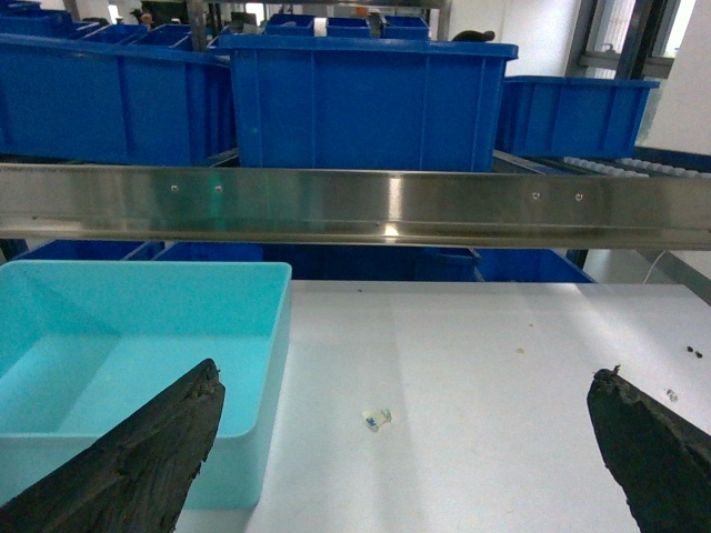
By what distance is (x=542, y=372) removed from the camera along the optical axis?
50.5cm

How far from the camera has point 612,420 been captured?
0.092 m

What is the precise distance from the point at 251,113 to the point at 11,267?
1.030 feet

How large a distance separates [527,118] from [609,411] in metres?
1.000

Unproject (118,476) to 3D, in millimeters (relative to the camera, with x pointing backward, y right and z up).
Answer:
(-65, -37, -30)

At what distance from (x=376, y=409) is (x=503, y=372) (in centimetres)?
15.6

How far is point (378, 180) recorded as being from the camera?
1.823 ft

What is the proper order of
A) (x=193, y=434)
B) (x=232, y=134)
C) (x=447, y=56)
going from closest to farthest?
(x=193, y=434) < (x=447, y=56) < (x=232, y=134)

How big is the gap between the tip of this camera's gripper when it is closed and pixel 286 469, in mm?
330

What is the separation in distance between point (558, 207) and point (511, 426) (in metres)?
0.297

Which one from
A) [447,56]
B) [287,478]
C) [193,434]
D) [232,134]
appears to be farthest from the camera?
[232,134]

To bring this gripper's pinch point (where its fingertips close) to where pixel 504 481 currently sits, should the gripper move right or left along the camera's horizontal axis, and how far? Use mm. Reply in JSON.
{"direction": "right", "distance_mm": 110}

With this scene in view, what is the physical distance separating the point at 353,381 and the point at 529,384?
0.191 m

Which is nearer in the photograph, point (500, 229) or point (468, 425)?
point (468, 425)

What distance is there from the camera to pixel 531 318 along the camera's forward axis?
1.960ft

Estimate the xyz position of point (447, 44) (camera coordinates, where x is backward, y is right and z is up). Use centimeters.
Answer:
(-50.7, 9.2, 26.1)

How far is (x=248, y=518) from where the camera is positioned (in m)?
0.347

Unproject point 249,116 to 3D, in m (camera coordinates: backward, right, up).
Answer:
(-0.539, -0.141, 0.192)

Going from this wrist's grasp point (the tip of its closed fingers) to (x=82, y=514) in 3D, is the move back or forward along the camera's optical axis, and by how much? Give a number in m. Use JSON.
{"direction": "back", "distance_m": 0.042}

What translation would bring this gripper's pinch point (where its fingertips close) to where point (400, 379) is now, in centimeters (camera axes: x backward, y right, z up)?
(-38.6, 2.9, -9.2)

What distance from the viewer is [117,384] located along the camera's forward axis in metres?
0.466

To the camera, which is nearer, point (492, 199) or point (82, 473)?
point (82, 473)

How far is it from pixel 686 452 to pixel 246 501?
344mm

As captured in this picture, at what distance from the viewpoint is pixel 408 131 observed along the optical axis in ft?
1.811

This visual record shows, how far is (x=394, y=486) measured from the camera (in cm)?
37.4

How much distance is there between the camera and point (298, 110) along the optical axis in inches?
21.11

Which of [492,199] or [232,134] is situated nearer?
[492,199]
